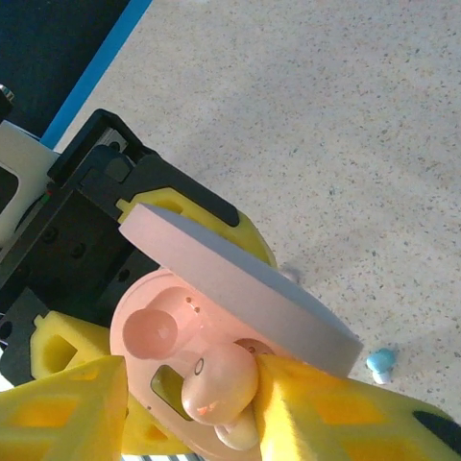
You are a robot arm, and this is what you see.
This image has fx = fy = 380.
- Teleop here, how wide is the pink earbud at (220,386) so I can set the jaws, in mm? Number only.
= 15
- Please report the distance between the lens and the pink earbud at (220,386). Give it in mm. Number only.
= 83
